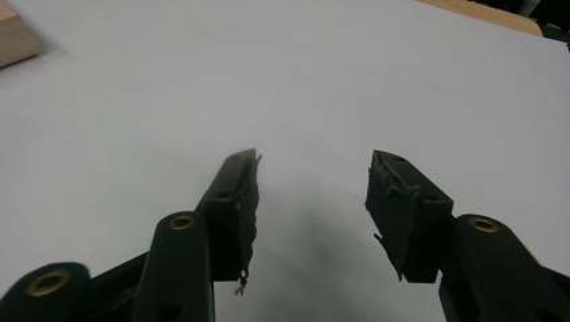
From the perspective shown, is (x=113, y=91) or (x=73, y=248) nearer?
(x=73, y=248)

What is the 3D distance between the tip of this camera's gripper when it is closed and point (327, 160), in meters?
0.069

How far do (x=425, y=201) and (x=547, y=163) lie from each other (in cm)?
19.4

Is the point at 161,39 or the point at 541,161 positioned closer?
the point at 541,161

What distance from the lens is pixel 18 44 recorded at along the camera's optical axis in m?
0.192

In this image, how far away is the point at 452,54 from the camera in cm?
26.4

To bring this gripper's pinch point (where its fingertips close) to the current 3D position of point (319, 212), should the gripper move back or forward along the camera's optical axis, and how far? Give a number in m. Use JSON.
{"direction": "forward", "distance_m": 0.045}

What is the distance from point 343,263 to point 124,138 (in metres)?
0.142

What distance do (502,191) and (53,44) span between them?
32.4 centimetres

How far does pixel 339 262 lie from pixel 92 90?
188 millimetres

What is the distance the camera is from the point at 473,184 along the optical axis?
0.180 m

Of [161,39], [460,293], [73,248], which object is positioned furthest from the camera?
[161,39]

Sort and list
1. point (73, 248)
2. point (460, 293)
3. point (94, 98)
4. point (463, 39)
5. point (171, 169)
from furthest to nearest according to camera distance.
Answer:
1. point (463, 39)
2. point (94, 98)
3. point (171, 169)
4. point (73, 248)
5. point (460, 293)

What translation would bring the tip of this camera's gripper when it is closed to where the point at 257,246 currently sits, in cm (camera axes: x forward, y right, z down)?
(3.1, -2.2, 3.6)

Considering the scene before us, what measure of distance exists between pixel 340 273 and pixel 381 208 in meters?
0.062

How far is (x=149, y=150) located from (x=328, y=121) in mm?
113

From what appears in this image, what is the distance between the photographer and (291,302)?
0.130 meters

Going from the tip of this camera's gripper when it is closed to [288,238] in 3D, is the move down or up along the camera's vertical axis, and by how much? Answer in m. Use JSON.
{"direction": "down", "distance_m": 0.033}

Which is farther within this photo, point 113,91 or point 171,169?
point 113,91

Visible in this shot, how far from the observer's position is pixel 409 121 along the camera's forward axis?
0.206 metres

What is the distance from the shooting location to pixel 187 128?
0.181m

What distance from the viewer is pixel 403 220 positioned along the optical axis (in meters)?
0.076

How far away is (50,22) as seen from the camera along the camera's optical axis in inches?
9.02

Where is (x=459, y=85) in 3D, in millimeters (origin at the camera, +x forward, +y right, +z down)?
(238, 143, -62)

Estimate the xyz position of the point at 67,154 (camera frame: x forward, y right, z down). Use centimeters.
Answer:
(16.1, -12.1, -0.3)

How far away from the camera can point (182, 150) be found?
6.73 inches

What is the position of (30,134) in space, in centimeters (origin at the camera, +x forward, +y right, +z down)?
(16.7, -14.6, -1.5)
